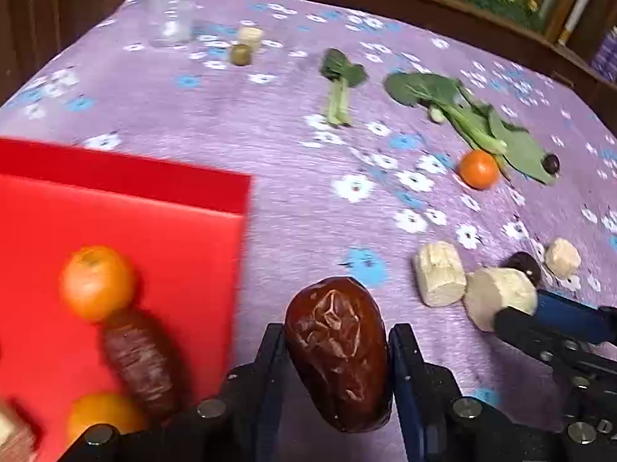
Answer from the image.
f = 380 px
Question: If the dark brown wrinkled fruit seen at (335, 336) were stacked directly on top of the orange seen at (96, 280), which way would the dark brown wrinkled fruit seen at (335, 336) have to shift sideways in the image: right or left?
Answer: left

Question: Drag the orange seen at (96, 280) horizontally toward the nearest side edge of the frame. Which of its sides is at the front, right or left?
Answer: left

